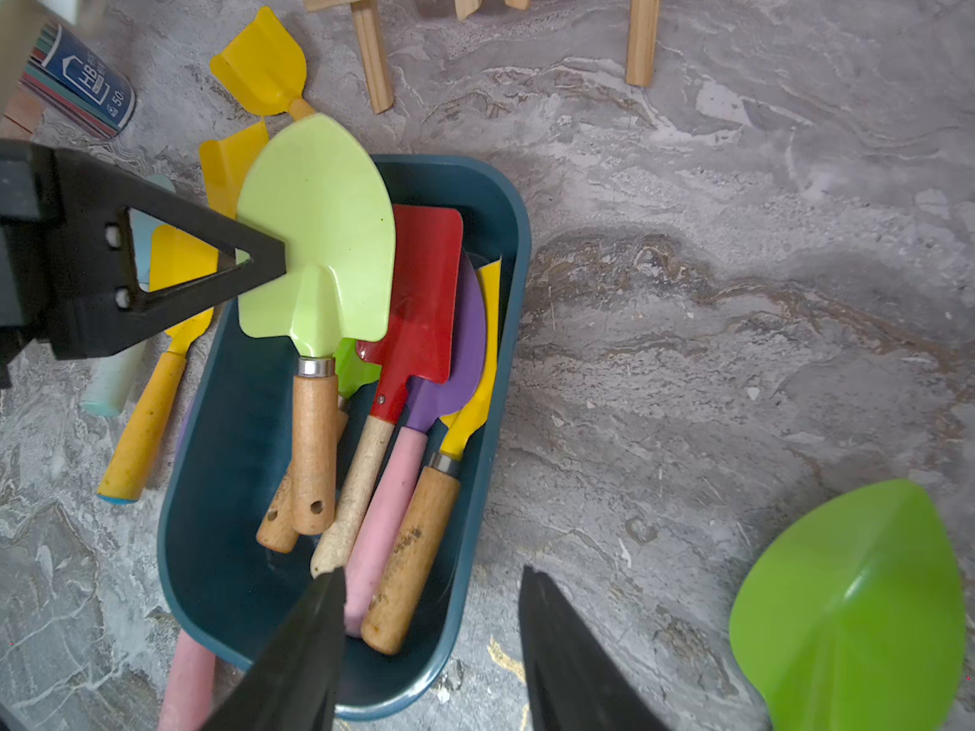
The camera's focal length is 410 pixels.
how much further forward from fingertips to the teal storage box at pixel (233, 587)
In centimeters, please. 8.4cm
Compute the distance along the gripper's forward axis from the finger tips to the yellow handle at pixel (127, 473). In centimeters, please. 15.3cm
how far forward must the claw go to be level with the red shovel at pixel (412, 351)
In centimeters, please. 16.0cm
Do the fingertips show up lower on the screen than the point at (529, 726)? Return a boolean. false
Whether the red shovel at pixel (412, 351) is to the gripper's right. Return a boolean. false
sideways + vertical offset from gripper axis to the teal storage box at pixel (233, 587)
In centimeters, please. left: 11.0cm, down: 11.4cm
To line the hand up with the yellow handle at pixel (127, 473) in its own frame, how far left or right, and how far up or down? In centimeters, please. left: 21.1cm, down: 10.1cm
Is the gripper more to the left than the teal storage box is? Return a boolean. false
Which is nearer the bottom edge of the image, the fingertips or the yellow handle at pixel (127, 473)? the fingertips
